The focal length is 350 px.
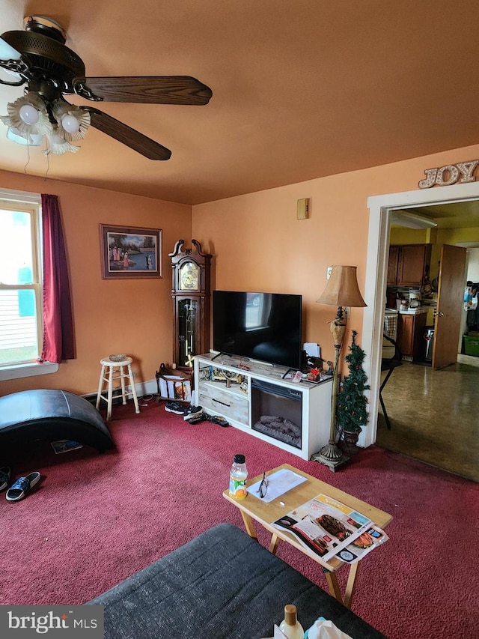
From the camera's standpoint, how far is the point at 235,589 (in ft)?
4.20

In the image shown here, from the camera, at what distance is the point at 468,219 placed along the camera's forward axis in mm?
5348

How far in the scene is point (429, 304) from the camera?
249 inches

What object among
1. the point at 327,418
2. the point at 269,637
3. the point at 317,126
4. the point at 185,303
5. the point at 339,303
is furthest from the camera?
the point at 185,303

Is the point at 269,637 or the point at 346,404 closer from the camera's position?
the point at 269,637

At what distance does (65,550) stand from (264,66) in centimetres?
258

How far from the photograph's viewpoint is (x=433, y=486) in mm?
2521

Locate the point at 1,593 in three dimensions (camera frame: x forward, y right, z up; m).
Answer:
(1.65, -1.10, -1.27)

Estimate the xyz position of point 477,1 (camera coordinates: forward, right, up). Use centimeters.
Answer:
(110, 74, 98)

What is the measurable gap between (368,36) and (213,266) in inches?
127

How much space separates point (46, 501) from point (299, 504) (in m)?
1.75

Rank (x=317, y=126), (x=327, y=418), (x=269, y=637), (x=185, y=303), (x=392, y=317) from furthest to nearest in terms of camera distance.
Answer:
(x=392, y=317) > (x=185, y=303) > (x=327, y=418) > (x=317, y=126) > (x=269, y=637)

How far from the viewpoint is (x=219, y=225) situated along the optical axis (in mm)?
4211

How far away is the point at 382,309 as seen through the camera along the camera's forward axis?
9.75 ft

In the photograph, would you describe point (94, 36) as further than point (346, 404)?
No

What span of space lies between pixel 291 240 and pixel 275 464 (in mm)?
2034

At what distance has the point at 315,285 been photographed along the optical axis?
3291 millimetres

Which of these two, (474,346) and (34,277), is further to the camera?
(474,346)

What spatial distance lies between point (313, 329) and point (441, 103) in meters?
1.99

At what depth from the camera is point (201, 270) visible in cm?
402

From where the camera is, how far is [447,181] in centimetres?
242

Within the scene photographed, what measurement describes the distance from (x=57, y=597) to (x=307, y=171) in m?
3.18

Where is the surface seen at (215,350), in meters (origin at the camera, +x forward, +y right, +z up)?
(3.94, -0.27, -0.34)
